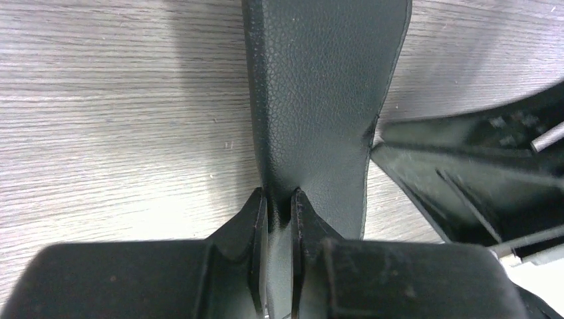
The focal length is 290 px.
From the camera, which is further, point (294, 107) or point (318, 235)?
point (294, 107)

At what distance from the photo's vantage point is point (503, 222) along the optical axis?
0.153m

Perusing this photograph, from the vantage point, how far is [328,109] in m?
0.144

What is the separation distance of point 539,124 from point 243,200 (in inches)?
7.15

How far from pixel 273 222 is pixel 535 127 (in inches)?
6.31

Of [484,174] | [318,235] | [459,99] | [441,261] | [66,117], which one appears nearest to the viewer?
[441,261]

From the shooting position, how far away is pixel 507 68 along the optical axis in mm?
236

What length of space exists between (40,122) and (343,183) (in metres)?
0.153

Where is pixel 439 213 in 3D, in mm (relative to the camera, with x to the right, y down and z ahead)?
(93, 32, 168)

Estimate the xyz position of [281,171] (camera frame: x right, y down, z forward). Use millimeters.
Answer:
(-1, 6, 144)

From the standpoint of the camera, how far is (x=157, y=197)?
0.159 metres

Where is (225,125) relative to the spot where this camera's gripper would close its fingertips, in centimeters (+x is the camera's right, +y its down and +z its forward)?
(-2.7, -3.7, 0.3)

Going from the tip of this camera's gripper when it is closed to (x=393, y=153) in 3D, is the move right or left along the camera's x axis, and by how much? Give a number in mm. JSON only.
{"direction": "right", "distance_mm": 69}

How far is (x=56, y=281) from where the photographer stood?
31 mm

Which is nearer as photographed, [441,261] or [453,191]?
[441,261]

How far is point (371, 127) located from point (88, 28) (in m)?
0.143

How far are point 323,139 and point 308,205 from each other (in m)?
0.045

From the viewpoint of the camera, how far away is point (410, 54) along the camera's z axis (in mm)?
180

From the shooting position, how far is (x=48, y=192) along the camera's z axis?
13.2cm

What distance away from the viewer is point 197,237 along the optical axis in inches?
7.52

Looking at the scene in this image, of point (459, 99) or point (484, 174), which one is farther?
point (459, 99)

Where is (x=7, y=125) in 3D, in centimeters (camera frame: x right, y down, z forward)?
(-10.7, -1.3, 11.1)

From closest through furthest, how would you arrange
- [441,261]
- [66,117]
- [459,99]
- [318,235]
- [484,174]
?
[441,261]
[318,235]
[66,117]
[484,174]
[459,99]

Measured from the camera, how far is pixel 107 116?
12.4 cm

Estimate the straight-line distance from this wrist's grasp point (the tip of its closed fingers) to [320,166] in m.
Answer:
0.030

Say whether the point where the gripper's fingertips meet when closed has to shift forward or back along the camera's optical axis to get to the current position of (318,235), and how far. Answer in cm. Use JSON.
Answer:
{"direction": "back", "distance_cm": 6.4}
